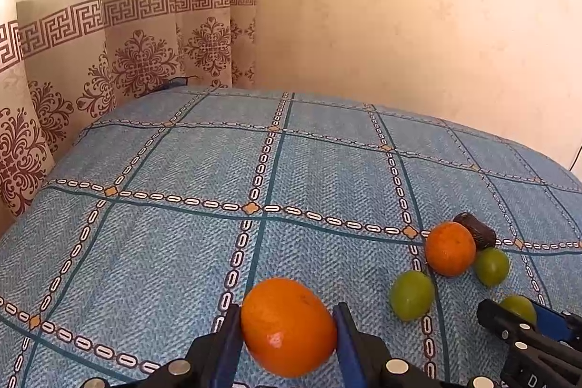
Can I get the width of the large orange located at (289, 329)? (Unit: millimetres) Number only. 33
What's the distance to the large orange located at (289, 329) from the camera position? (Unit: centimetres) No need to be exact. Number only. 10
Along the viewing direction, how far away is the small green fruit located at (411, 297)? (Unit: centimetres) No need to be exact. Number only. 16
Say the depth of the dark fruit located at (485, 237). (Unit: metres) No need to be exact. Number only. 0.19
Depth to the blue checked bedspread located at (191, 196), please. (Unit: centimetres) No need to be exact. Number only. 23
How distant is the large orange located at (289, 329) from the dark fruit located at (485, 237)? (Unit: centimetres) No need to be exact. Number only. 18
